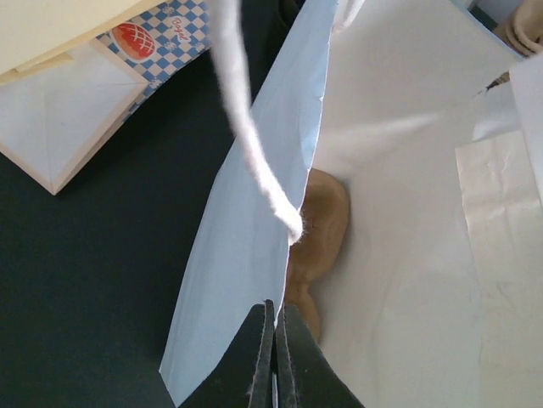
Measured from the camera, the closer of the spot at (120, 353) and the spot at (408, 154) is the spot at (408, 154).
Straight-line distance, the spot at (12, 133) to the spot at (365, 277): thirty-seven centimetres.
Judging by eye, the spot at (204, 139) is thirty-nine centimetres from the camera.
In this image, the depth of the spot at (193, 57) is roughly thirty-seven centimetres.
